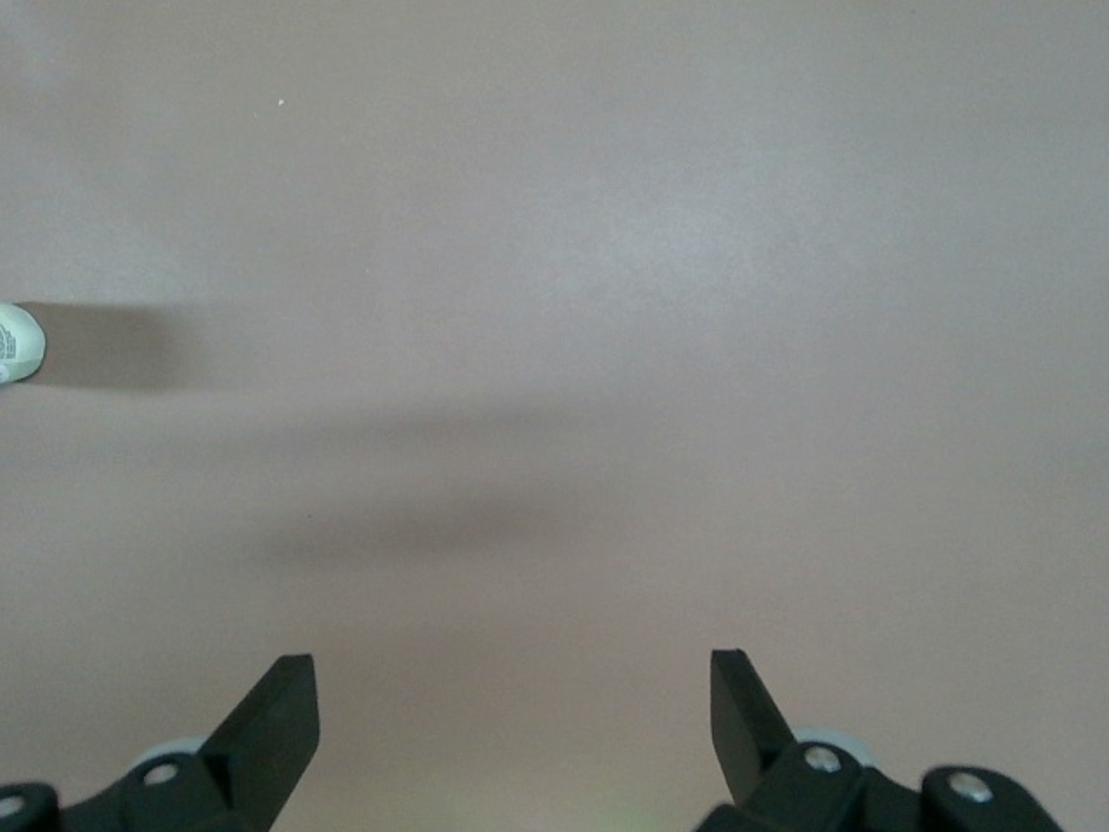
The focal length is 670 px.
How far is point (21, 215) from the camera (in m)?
0.594
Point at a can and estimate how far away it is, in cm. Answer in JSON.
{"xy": [16, 344], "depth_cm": 57.2}
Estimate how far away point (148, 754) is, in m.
0.676
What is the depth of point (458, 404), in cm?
61.6
